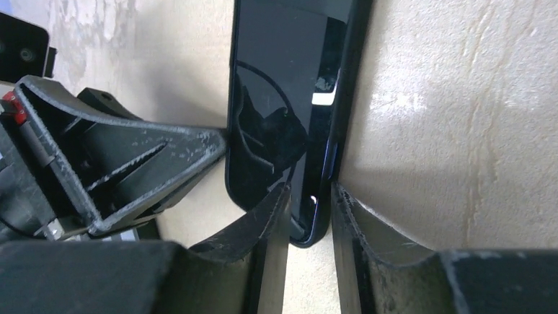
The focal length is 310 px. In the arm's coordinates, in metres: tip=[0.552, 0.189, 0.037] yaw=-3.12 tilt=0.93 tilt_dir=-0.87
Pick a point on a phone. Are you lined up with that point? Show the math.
Phone: pixel (302, 10)
Going straight down, the gripper lands at: (317, 202)
Error right in the picture ≈ -0.004 m
Error up in the picture ≈ 0.089 m
Picture right, in the arm's axes = (cos(yaw), sin(yaw)) = (cos(-3.12), sin(-3.12)) = (-1.000, -0.022)
Picture up, in the arm's axes = (-sin(yaw), cos(yaw)) = (0.022, -1.000)
Move = error right · picture right + error up · picture up = -0.004 · (-1.000, -0.022) + 0.089 · (0.022, -1.000) = (0.006, -0.089) m
New position = tip + move = (0.552, 0.189) + (0.006, -0.089) = (0.558, 0.100) m
Length of the move = √(0.006² + (-0.089)²) = 0.089 m
Lined up (within 0.02 m)? 0.089 ≥ 0.02, so no
